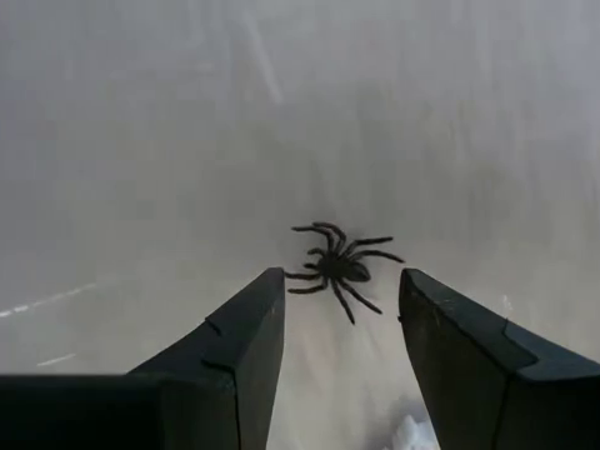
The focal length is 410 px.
(1) How far in front of the end effector tip, along its axis, is the spider?
Solution: Approx. 0.016 m
(2) By how much, and which way, is the spider off to the side of the gripper?
Solution: Left 0.003 m
